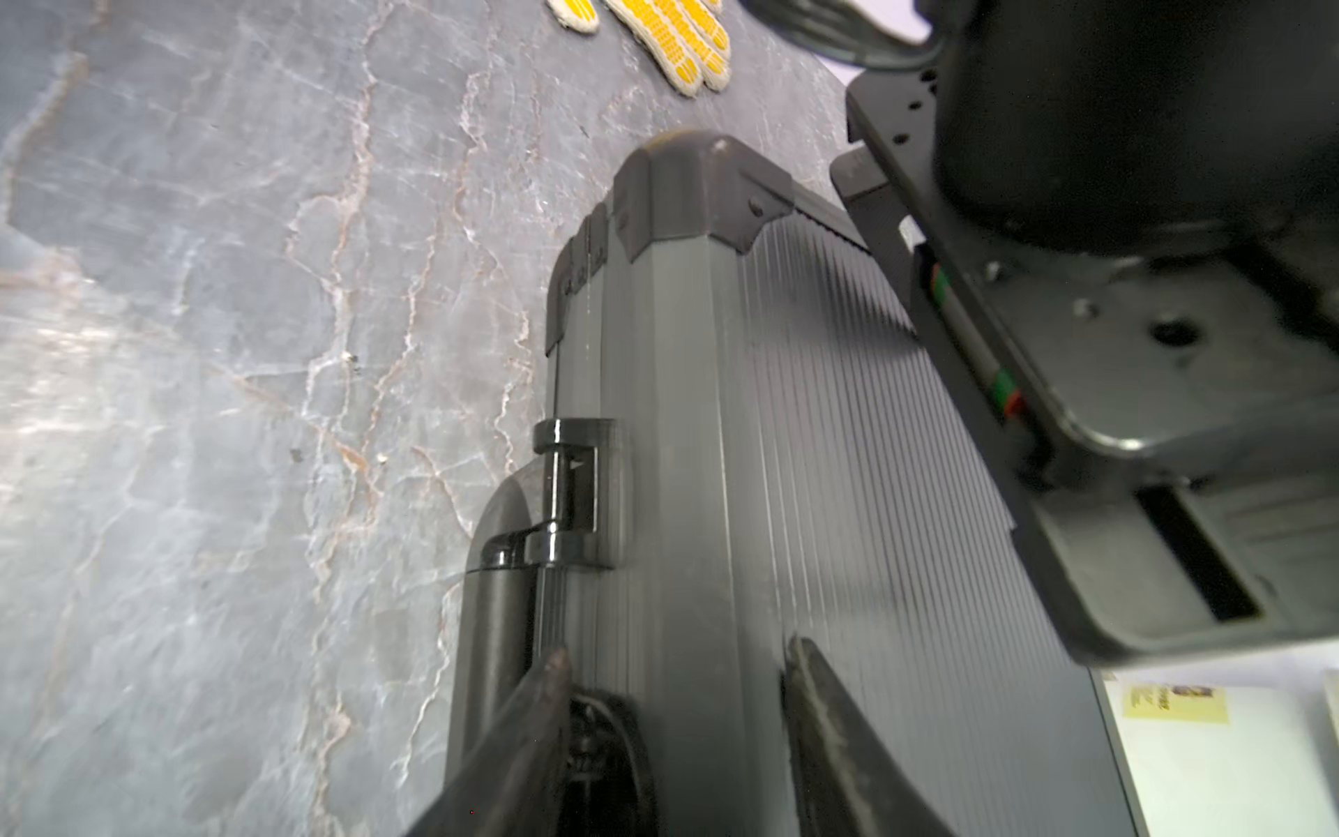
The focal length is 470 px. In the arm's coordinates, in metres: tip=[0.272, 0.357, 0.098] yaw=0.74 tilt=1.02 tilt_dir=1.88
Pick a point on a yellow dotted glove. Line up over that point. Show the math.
Yellow dotted glove: at (676, 27)
Going straight down, the gripper lands at: (673, 676)
Gap right in the image ≈ 0.049 m
Gap up in the image ≈ 0.363 m
Image right, in the arm's axes = (cos(yaw), sin(yaw)) = (cos(0.74), sin(0.74)) = (0.738, 0.674)
Image up, in the arm's axes = (-sin(yaw), cos(yaw)) = (-0.674, 0.738)
Move = gap right * image right + gap up * image up = 0.049 * (0.738, 0.674) + 0.363 * (-0.674, 0.738) = (-0.209, 0.301) m
Target = tip + move = (0.272, 0.357) + (-0.209, 0.301) = (0.063, 0.658) m
Length of the move = sqrt((-0.209)^2 + 0.301^2) = 0.366 m
Lined up before the move (within 0.02 m)? 0.366 >= 0.02, so no
